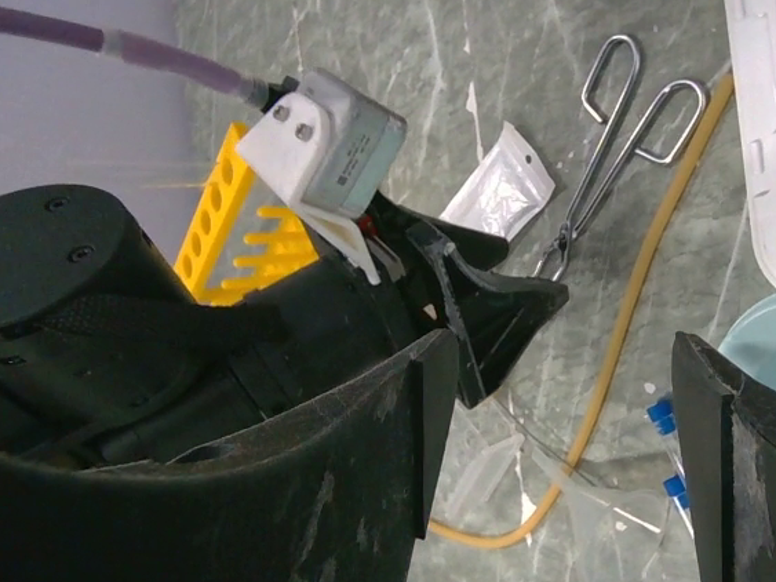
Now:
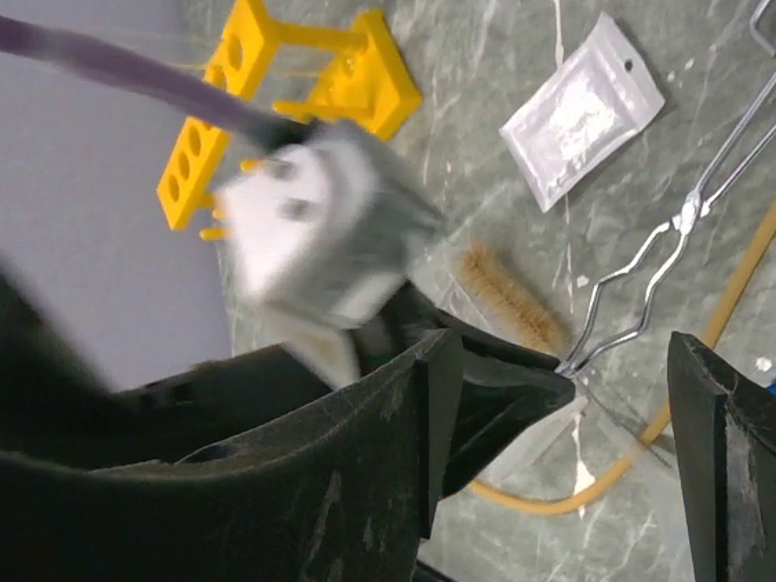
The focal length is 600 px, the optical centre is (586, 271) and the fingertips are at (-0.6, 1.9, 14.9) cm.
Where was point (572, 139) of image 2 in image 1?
[493, 219]
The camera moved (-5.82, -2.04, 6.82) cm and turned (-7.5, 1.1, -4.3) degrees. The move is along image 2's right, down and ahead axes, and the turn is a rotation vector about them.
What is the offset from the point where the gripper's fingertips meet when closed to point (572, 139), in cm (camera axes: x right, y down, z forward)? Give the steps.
Same point in image 1: (493, 219)
Lens distortion: small
Without the rotation = (493, 219) rotated by (7.5, -1.1, 4.3) degrees = (486, 131)
Parallax in x = 486 - 572 = -86 px
Pixels from centre = 486 - 586 = -100 px
Depth = (focal length × move right - pixels from centre × move ahead) / parallax = (600 × (-5.82) - (-100) × 6.82) / (-86) = (-3492 - (-682)) / (-86) = -2810 / (-86) = 32.7 cm
Right of the camera = (x - centre x) × depth / focal length = (572 - 586) × 32.7 / 600 = -0.8 cm
Down from the camera = (y - centre y) × depth / focal length = (139 - 271) × 32.7 / 600 = -7.2 cm
Offset = (right, down, depth) - fingertips = (-0.8, -7.2, 32.7) - (-0.6, 1.9, 14.9) = (-0.2, -9.1, 17.8) cm
If I closed now, would that point be between the fingertips? no
